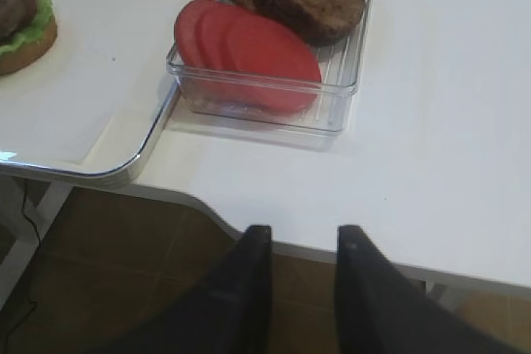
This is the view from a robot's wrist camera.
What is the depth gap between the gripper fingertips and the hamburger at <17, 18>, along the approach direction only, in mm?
287 mm forward.
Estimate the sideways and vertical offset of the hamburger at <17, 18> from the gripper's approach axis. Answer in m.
It's 0.223 m left and 0.035 m up.
